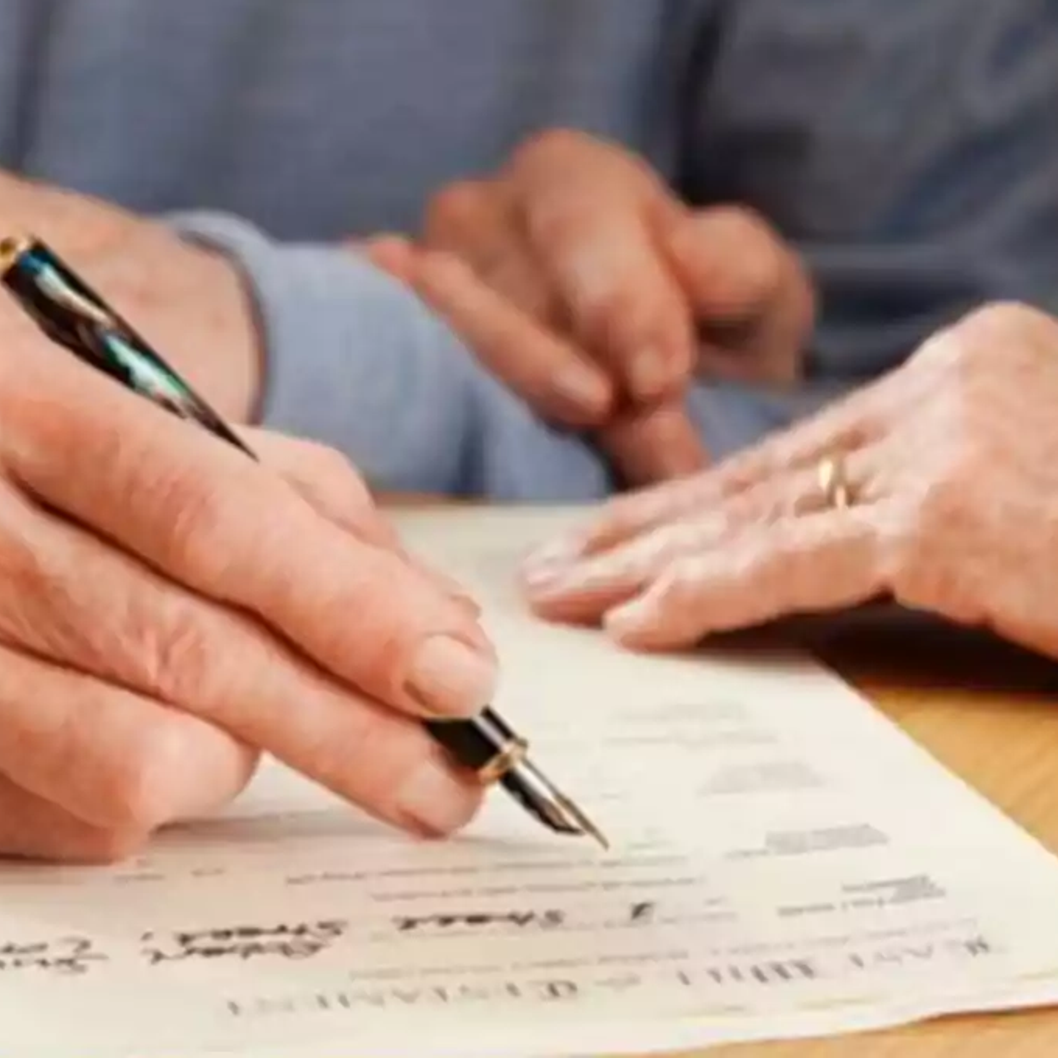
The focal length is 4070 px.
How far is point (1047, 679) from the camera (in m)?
0.695
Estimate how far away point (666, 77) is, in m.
0.978
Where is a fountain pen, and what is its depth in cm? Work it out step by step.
Location: (171, 394)
Edge pixels: (10, 237), (598, 842)
Span in the image = √((598 − 10)² + (842 − 237)²) = 844 px
Physical span ≈ 12.7 cm
Distance = focal length × physical span / span in the image = 4070 × 12.7 / 844 = 61.2 cm
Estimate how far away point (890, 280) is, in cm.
94.1
